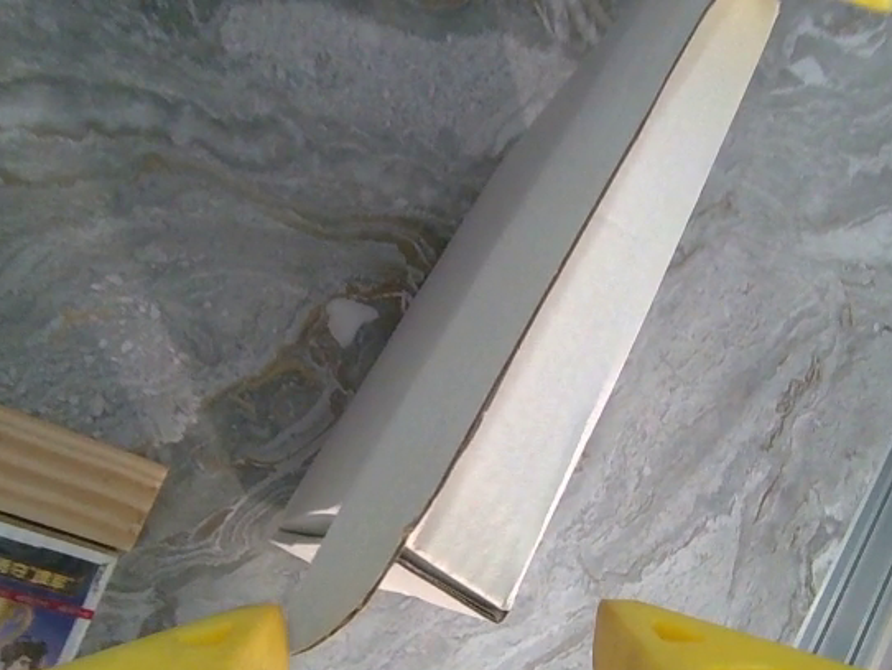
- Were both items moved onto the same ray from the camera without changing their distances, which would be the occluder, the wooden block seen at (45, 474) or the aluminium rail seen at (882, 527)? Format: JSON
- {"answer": "the wooden block"}
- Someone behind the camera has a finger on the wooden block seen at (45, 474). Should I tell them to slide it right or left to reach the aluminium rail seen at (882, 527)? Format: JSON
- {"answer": "right"}
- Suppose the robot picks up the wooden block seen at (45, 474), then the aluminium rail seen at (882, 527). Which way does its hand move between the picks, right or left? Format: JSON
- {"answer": "right"}
